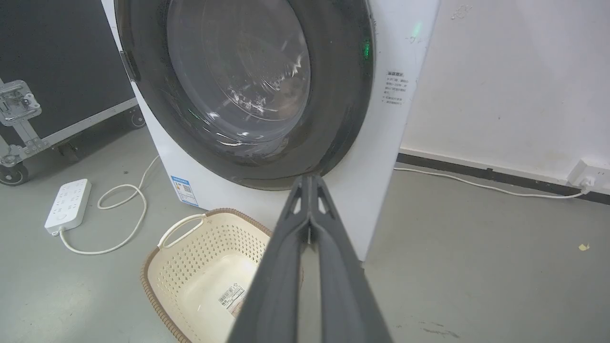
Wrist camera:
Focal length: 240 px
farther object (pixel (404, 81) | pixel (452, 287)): pixel (452, 287)
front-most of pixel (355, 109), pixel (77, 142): pixel (355, 109)
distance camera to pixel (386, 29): 30.0 cm
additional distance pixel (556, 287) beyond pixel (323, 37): 26.1 cm
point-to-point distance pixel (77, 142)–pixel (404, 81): 143.6 cm
